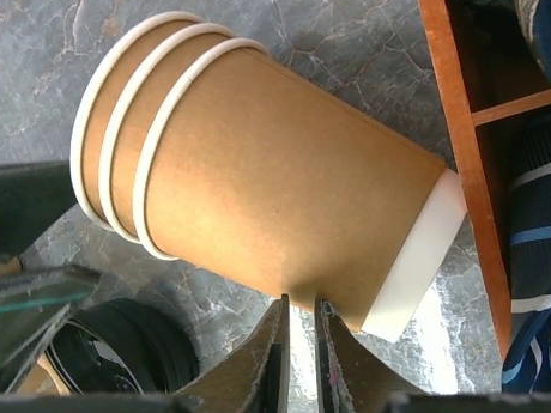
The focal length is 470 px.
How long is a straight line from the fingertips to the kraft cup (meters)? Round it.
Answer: approx 0.04 metres
